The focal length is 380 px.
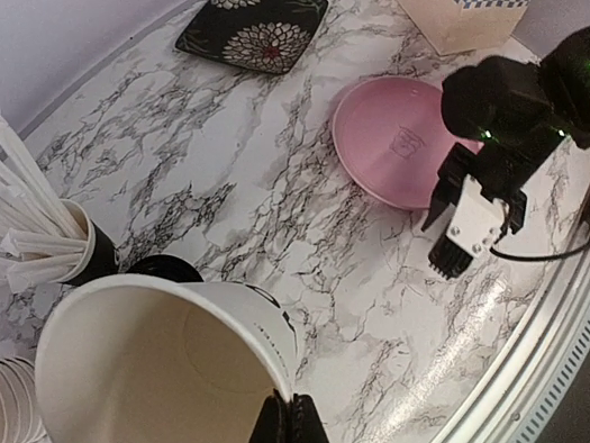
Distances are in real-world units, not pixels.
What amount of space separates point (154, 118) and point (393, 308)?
1.323 feet

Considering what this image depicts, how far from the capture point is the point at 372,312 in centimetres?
41.5

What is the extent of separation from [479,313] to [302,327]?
214 millimetres

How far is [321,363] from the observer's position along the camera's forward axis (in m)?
0.396

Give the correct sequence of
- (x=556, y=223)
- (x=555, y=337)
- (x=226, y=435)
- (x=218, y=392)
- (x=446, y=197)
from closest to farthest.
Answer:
(x=226, y=435)
(x=218, y=392)
(x=446, y=197)
(x=555, y=337)
(x=556, y=223)

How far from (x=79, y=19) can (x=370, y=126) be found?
0.468 meters

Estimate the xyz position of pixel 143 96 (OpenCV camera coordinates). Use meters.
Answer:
(-0.224, -0.185, 0.510)

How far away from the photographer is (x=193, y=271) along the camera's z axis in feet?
1.191

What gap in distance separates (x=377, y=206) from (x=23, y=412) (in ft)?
1.424

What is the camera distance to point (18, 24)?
382 mm

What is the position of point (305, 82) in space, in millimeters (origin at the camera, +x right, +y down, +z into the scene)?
(15, -197, 516)

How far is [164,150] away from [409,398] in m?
0.433

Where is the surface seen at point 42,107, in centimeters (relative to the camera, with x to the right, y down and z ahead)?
(-41.7, -18.7, 51.1)

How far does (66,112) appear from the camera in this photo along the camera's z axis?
0.504 meters

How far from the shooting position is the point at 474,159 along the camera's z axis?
34.7cm

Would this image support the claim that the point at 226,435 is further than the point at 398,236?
No

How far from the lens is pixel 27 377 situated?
0.266 metres

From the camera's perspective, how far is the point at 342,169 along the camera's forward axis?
1.546ft

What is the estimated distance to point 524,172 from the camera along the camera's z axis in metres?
0.298

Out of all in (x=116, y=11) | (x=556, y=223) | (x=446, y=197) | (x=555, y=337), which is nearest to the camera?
(x=446, y=197)

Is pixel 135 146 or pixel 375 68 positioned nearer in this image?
pixel 135 146

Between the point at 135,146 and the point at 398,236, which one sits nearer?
the point at 398,236

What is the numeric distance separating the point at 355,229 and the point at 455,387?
224mm
